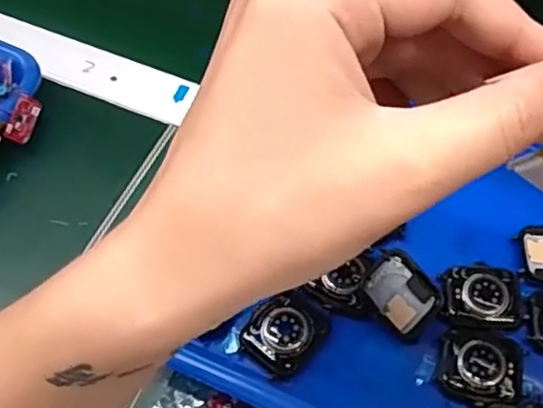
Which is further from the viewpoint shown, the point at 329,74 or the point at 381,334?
the point at 381,334

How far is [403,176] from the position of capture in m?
0.139

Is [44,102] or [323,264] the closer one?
[323,264]

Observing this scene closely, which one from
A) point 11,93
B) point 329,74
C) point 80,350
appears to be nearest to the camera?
point 329,74

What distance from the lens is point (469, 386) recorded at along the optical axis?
0.314m

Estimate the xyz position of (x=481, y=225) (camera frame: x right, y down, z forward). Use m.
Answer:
(0.123, 0.012, 0.371)

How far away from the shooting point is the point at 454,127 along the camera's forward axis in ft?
0.462

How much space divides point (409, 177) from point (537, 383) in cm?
23.9

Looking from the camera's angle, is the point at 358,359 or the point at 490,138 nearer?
the point at 490,138

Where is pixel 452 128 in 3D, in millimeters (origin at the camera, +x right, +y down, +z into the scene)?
(40, -17, 141)

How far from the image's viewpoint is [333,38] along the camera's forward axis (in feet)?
0.456

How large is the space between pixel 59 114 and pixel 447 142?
1.156 ft

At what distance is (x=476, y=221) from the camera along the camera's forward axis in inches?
14.63

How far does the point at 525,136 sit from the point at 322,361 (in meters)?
0.217

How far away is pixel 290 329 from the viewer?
1.101 feet

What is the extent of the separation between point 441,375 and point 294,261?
214mm

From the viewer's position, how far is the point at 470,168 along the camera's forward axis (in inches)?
5.63

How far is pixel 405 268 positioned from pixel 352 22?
0.230 meters

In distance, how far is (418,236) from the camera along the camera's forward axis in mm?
373

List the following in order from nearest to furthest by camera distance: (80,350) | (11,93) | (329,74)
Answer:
(329,74)
(80,350)
(11,93)

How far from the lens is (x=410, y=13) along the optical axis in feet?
0.484

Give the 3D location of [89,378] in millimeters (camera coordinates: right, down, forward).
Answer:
(-50, 48, 180)

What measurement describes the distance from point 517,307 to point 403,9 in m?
0.244
